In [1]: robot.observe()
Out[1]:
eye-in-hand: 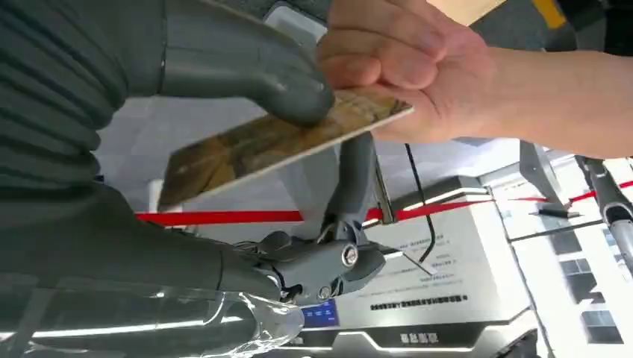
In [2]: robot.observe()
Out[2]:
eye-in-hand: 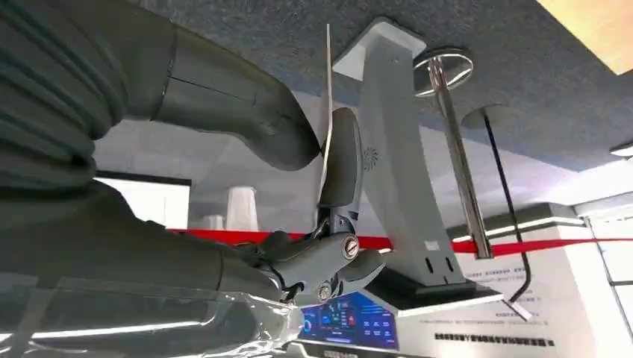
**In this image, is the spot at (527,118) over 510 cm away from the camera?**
No.

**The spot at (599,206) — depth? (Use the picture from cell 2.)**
I'd say 473 cm.

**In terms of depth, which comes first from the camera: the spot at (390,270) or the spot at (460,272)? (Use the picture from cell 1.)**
I'd say the spot at (460,272).

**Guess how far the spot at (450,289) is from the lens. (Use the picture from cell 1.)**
The spot at (450,289) sits about 494 cm away.

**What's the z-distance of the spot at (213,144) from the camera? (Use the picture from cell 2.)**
203 cm, roughly.

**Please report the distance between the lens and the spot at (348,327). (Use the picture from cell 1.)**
Somewhere near 621 cm.

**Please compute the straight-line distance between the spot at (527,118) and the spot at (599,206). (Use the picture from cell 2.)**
385 cm

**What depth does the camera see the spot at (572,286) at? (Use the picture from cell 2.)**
408 cm.

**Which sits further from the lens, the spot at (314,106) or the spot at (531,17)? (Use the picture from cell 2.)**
The spot at (314,106) is deeper.

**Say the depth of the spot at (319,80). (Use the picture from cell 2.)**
It's roughly 155 cm from the lens.

